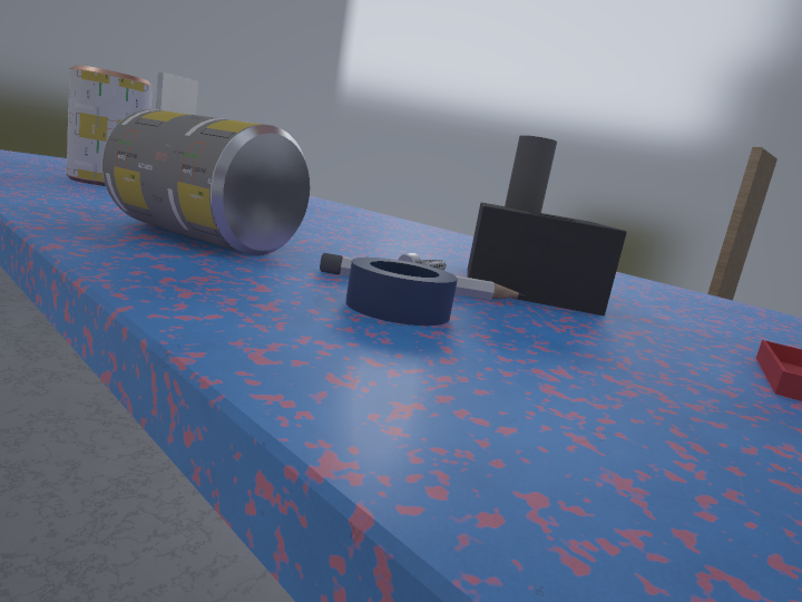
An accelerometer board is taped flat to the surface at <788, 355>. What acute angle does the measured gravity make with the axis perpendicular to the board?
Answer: 90°
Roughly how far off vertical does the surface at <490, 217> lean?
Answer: 0°
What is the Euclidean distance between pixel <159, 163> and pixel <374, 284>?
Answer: 16.0cm
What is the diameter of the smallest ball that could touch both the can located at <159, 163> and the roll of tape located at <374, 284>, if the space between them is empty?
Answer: 8.2cm
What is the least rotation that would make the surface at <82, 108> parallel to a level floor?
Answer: 90°
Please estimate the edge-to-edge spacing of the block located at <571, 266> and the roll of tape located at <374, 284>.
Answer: 6.4cm
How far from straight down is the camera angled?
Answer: 77°
